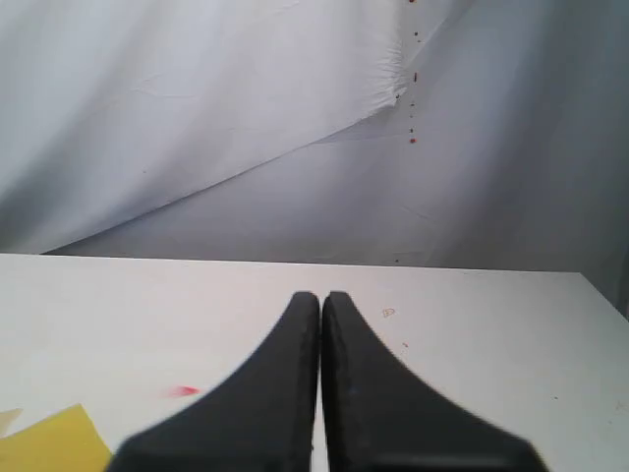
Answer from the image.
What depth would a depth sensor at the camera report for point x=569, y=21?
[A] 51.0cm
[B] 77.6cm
B
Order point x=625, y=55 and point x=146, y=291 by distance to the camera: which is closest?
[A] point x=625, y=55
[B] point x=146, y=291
B
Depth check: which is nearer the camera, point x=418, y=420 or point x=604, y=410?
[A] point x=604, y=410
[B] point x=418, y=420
B
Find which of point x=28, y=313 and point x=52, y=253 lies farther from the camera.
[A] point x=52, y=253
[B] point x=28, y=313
A
